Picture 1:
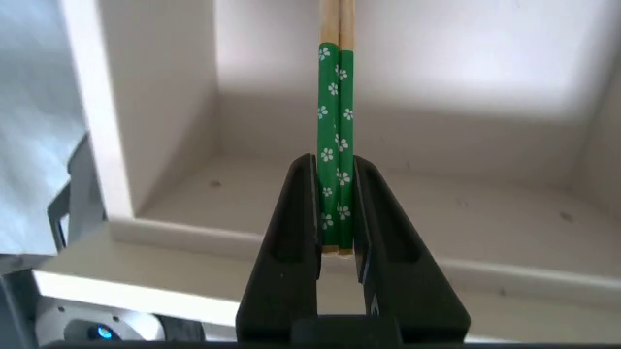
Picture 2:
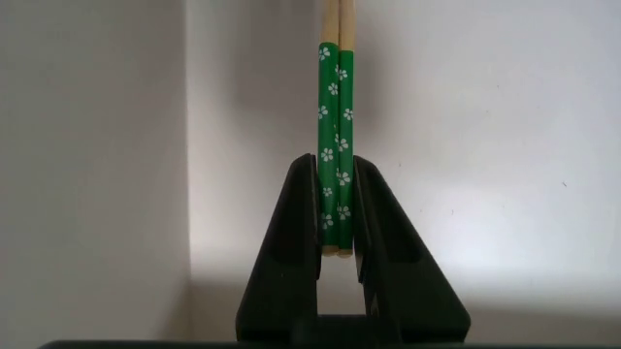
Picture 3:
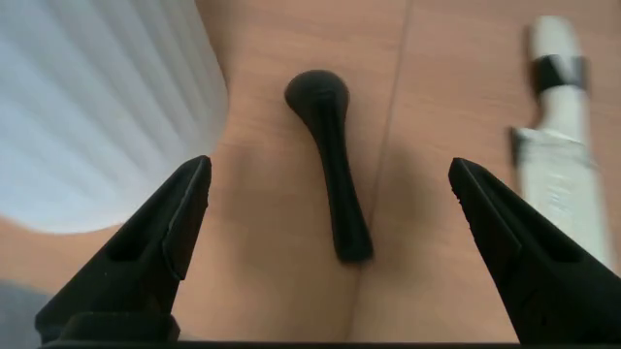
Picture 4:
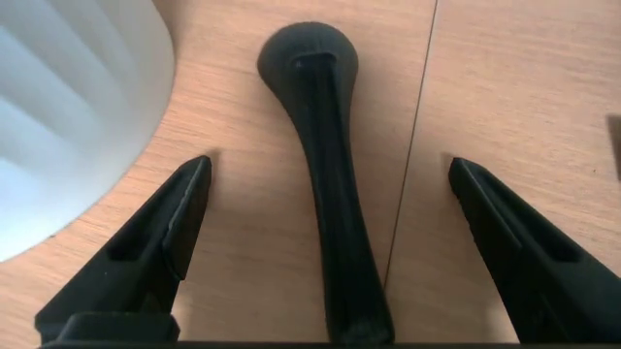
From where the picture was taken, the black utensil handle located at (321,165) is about 0.120m away.
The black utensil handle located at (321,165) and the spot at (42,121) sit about 0.088m from each other.
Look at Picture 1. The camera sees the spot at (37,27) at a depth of 0.669m.
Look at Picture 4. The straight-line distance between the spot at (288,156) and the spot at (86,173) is 0.076m.
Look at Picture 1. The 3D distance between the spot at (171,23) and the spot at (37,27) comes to 0.706m.
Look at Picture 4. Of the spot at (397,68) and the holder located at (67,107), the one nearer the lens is the holder located at (67,107).
